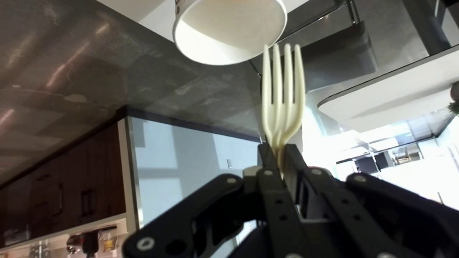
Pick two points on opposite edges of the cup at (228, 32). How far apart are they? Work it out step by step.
Real size ≈ 8.8 cm
Edges: (173, 32), (282, 32)
Apparent size = 282 − 173 = 109 px
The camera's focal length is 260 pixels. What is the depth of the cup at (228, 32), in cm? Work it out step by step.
Depth = focal length × real size ÷ apparent size = 260 × 8.8 ÷ 109 = 21.0 cm
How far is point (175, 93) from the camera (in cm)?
204.2
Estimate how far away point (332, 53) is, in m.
1.045
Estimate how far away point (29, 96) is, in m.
1.680
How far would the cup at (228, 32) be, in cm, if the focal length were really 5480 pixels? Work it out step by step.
Depth = focal length × real size ÷ apparent size = 5480 × 8.8 ÷ 109 = 442.4 cm
